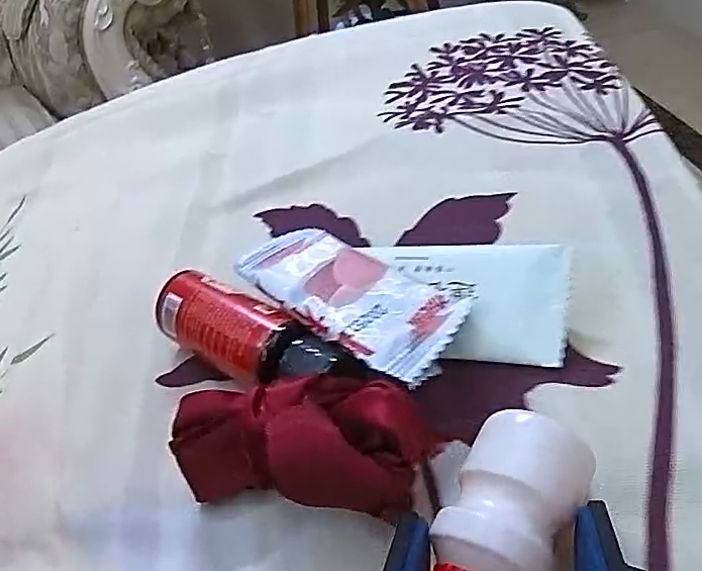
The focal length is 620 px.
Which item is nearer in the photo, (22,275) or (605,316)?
(605,316)

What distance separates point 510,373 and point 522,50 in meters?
0.203

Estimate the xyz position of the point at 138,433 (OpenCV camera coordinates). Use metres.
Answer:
(-0.068, 0.043, 0.183)

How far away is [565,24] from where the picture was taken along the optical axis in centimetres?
31.0

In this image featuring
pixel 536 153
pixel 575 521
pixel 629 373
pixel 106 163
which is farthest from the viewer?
pixel 106 163

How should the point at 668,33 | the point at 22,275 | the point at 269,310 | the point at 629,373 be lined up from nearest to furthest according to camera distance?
the point at 629,373, the point at 269,310, the point at 22,275, the point at 668,33

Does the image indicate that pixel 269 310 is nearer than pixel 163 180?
Yes

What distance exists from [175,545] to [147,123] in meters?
0.266

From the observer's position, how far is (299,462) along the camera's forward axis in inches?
4.81

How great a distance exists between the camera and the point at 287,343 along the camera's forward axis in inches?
6.45

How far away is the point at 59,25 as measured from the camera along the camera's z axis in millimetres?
929

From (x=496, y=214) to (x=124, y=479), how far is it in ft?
0.475

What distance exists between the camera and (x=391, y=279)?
0.559 ft

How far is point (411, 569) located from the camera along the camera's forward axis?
0.096 m

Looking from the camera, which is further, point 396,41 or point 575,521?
point 396,41

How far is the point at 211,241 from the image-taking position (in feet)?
0.792

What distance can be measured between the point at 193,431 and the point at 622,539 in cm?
10.6

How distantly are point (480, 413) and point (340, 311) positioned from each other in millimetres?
45

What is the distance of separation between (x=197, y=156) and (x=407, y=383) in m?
0.197

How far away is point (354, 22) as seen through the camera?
1.295 m

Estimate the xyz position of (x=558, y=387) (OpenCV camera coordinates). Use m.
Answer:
(0.051, 0.025, 0.147)

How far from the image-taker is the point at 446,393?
157 mm

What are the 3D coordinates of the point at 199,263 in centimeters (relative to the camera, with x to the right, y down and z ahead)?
(-5.8, -1.0, 23.4)
